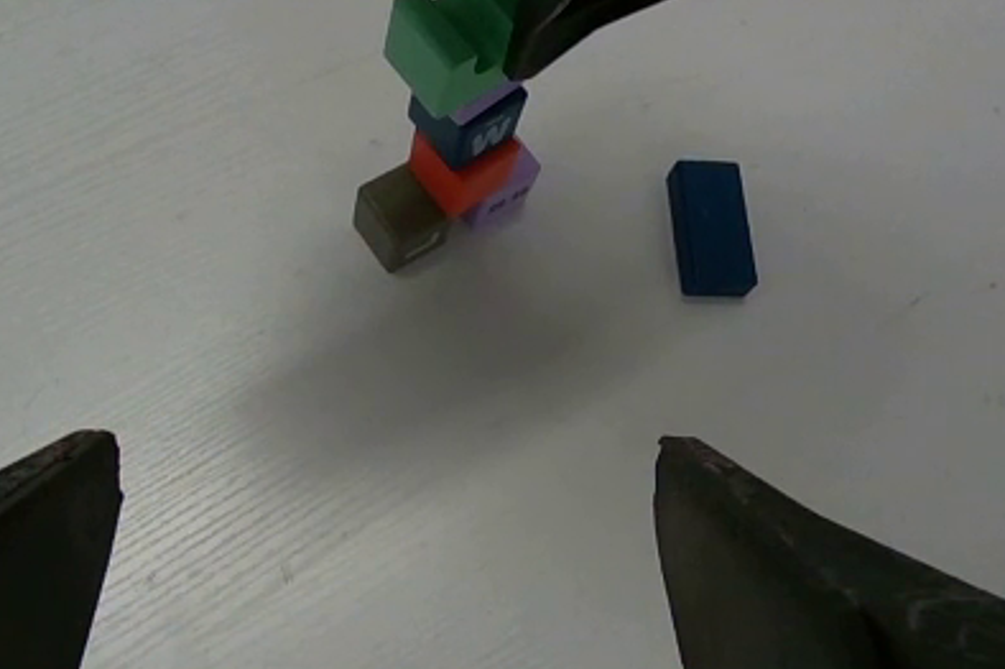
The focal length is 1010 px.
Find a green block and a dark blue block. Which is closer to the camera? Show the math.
Green block: at (445, 42), depth ≈ 29.8 cm
Dark blue block: at (462, 144), depth ≈ 35.4 cm
Compare the depths: 29.8 < 35.4
Closer to the camera: green block
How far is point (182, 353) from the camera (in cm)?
39.4
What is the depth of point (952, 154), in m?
0.48
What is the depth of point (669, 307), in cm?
43.1
